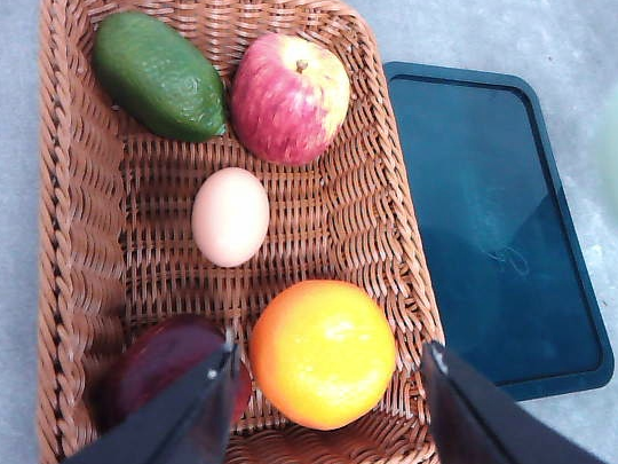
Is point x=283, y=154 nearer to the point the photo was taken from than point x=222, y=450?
No
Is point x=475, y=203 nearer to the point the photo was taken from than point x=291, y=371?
No
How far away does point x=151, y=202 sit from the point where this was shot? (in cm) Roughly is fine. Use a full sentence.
Measured from the camera, point x=151, y=202 is 32 centimeters away.
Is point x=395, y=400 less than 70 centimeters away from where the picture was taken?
Yes
